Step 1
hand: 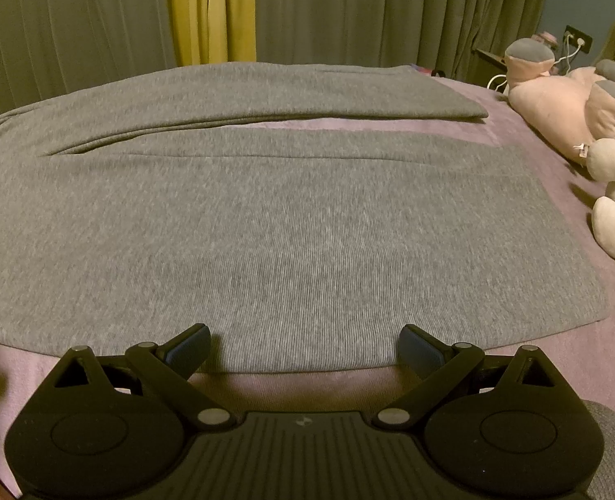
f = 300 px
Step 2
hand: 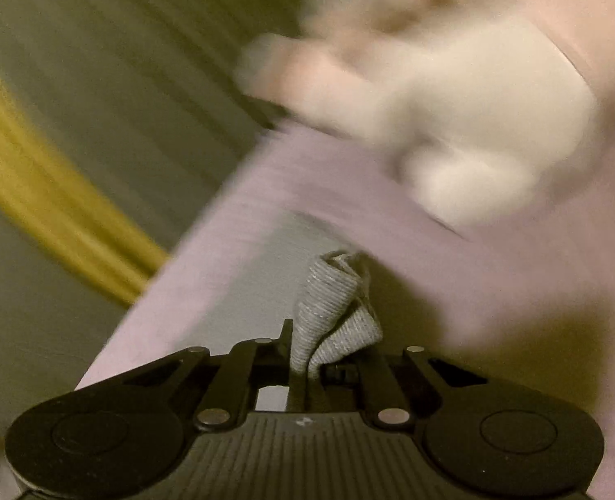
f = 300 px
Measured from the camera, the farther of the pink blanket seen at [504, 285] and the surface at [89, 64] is the surface at [89, 64].
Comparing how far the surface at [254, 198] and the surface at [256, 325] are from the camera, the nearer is the surface at [256, 325].
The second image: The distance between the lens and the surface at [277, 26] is one thousand one hundred forty millimetres.
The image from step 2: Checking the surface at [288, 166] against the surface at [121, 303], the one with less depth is the surface at [288, 166].
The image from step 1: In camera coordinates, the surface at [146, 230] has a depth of one hundred ninety-eight millimetres.
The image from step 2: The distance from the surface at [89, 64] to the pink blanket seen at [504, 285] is one thousand three hundred sixty-eight millimetres.
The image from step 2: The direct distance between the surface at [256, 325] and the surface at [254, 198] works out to two hundred twenty-six millimetres.
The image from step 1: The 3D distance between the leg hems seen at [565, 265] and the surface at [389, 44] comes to one thousand three hundred sixteen millimetres.
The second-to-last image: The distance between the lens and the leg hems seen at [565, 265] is one hundred seventy-four millimetres.
